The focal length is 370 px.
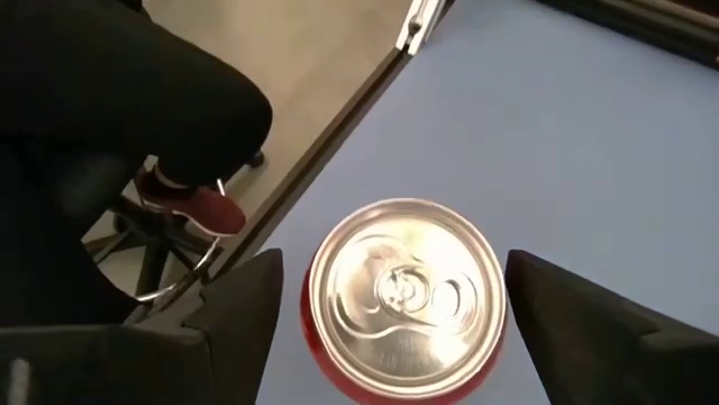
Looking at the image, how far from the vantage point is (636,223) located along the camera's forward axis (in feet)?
0.76

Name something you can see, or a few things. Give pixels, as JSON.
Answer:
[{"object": "upright red can", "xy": [406, 295]}]

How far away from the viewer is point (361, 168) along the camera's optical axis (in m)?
0.26

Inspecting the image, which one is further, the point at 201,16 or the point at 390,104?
the point at 201,16

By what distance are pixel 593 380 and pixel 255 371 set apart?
73 mm

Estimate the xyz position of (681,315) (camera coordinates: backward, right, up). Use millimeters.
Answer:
(-208, 184, -65)

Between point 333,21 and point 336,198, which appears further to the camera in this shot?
point 333,21

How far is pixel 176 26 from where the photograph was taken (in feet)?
4.81

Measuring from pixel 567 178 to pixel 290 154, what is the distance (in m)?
1.04

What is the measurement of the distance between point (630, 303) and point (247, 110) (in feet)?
1.80

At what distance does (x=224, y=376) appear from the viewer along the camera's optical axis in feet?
0.23

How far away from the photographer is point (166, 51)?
0.49 metres

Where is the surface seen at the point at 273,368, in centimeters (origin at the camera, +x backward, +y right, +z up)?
(-20.8, -5.1, -9.5)

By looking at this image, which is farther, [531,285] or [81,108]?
[81,108]

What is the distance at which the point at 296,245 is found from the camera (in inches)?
9.30

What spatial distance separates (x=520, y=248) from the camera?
22.9cm

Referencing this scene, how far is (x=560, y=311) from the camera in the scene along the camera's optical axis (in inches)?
3.17

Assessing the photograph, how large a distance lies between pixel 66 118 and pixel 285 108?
33.67 inches
